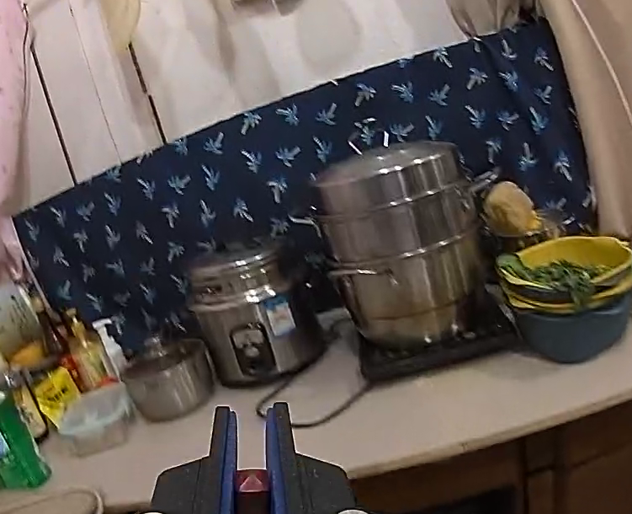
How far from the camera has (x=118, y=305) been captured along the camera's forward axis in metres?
1.336

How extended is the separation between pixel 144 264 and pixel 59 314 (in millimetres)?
297

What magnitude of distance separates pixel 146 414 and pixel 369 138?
772mm

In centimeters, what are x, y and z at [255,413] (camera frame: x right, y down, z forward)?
(-10.8, 28.5, 92.3)

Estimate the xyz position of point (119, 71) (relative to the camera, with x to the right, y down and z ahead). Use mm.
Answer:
(-510, -505, 1262)

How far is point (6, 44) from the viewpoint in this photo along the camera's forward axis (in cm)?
115.1

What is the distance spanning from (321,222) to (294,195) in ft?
0.935

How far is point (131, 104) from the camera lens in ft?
4.204

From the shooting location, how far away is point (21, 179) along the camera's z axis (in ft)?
4.281

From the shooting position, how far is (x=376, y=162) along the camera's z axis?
84.3 cm

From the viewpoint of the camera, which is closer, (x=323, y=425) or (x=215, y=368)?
(x=323, y=425)

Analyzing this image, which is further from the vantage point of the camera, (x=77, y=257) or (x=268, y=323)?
(x=77, y=257)

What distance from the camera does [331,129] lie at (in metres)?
1.164

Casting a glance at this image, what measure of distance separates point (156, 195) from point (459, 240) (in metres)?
0.733

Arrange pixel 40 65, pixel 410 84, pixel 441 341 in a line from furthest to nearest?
pixel 40 65 > pixel 410 84 > pixel 441 341

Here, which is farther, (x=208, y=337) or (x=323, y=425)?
(x=208, y=337)

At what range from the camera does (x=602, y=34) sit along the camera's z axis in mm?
926

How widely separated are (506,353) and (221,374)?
563 millimetres

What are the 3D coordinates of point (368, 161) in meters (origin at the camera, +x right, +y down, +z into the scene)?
(0.088, -0.158, 0.855)

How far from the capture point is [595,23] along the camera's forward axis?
923 mm

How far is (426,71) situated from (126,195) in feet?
2.549

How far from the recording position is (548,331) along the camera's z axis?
767 mm

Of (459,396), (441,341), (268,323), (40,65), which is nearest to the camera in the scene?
(459,396)
